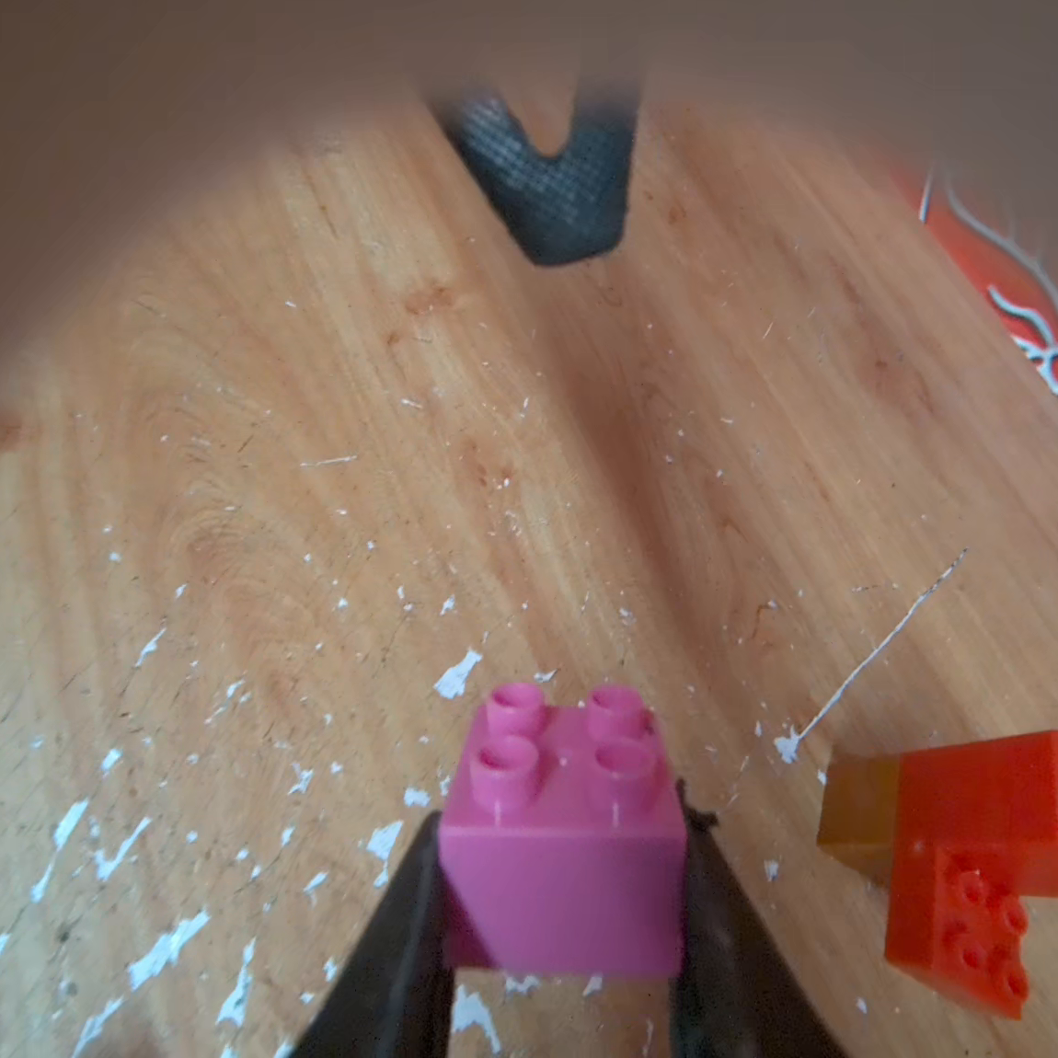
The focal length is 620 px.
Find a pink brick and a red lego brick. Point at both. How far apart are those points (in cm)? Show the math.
Pink brick: at (564, 818), depth ~ 7.7 cm
Red lego brick: at (957, 922), depth ~ 18.7 cm
Gap across the image ~ 14.6 cm
Depth gap = 18.7 - 7.7 = 11.0 cm
Total distance = sqrt(gap across the image**2 + depth gap**2) = sqrt(14.6**2 + 11.0**2) = 18.3 cm
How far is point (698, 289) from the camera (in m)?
0.368
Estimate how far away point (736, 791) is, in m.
0.243
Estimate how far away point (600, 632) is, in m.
0.252
